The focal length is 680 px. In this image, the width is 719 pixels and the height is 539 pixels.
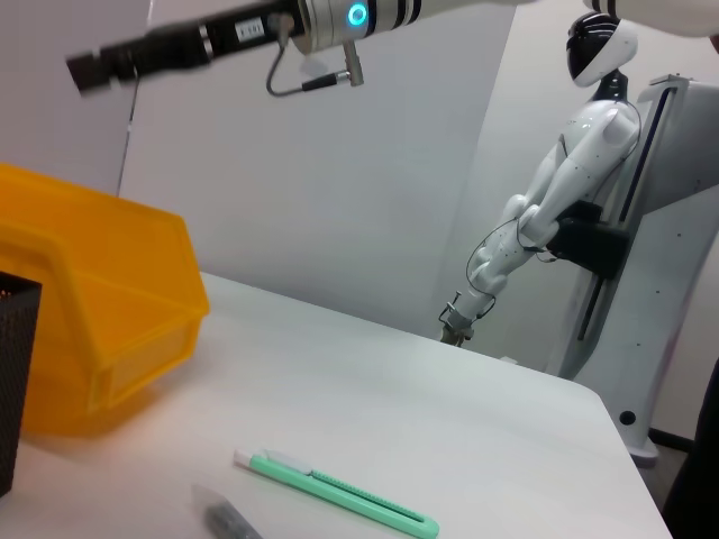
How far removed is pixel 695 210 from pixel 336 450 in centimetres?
162.7

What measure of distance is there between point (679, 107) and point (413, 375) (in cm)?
143.0

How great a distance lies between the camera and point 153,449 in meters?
0.41

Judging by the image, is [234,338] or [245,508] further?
[234,338]

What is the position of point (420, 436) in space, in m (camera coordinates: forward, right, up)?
(0.523, 0.052, -0.125)

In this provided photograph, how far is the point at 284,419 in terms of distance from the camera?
0.49 meters

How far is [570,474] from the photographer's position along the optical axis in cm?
52.7

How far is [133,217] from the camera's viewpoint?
1.597 feet

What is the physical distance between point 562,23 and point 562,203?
0.88m

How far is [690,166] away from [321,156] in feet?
4.32

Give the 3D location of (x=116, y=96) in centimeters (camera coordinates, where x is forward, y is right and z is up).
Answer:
(76.0, -25.9, 19.5)

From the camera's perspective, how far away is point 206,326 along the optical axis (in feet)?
2.10

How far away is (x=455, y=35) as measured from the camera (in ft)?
2.46

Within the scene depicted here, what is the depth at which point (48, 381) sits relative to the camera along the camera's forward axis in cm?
38.0

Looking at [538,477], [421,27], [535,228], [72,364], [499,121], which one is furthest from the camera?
[499,121]

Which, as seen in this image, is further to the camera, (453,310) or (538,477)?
(453,310)

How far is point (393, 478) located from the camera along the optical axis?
45.0 cm

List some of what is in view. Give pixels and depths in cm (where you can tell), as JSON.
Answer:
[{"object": "trash can", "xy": [102, 316]}, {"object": "green glue", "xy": [338, 494], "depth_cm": 39.8}]
